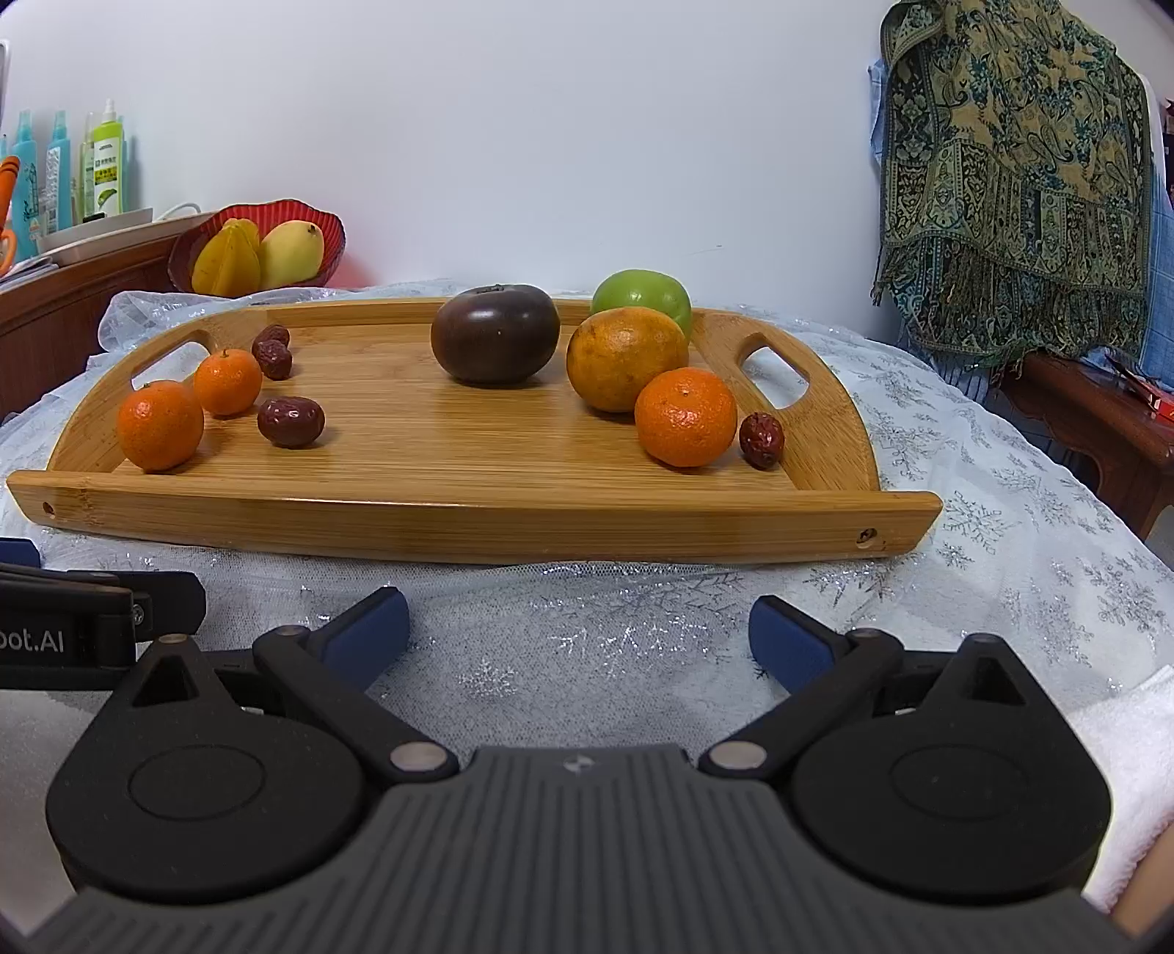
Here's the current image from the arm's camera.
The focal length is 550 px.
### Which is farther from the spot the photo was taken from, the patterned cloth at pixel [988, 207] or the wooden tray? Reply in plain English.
In terms of distance to the camera, between the patterned cloth at pixel [988, 207] and the wooden tray the larger belongs to the patterned cloth.

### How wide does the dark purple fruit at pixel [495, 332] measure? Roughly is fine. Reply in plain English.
For the dark purple fruit at pixel [495, 332], the width is 64 millimeters.

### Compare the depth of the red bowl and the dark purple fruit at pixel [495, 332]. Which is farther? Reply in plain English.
Depth comparison of the red bowl and the dark purple fruit at pixel [495, 332]: the farther is the red bowl.

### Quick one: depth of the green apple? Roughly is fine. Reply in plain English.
Seen from the camera, the green apple lies at a depth of 276 millimeters.

